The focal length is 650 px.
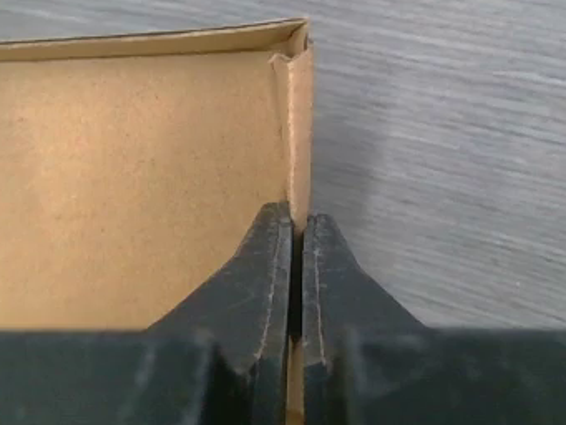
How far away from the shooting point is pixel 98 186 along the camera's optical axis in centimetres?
17.5

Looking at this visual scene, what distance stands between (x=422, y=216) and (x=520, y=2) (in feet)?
0.261

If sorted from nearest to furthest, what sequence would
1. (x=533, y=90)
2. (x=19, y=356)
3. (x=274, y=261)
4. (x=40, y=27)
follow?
(x=19, y=356) < (x=274, y=261) < (x=533, y=90) < (x=40, y=27)

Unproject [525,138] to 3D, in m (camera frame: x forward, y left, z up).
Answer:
(0.198, -0.076, 0.023)

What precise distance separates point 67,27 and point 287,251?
0.178 meters

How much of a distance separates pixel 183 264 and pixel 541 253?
104 millimetres

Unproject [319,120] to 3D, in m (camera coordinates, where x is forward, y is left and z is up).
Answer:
(0.217, -0.012, 0.031)

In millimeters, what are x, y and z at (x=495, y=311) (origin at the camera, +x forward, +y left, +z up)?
(191, -62, -29)

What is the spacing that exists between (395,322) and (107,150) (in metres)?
0.111

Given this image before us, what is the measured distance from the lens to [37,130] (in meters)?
0.177

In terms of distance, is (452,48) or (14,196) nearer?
(14,196)

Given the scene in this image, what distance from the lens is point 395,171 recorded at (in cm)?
20.7

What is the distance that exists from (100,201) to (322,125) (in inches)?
3.10

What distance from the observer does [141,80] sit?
16.8 centimetres

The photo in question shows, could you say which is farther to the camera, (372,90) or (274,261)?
(372,90)

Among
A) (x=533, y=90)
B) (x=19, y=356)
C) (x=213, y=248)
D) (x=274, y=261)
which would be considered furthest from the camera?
(x=533, y=90)

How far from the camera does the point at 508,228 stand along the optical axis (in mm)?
194

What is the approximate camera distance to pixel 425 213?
0.661 feet

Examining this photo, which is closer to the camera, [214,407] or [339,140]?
[214,407]

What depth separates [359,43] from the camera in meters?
0.219

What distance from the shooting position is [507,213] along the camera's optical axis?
0.195 meters

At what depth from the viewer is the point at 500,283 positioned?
19.2cm

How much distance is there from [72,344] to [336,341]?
46mm
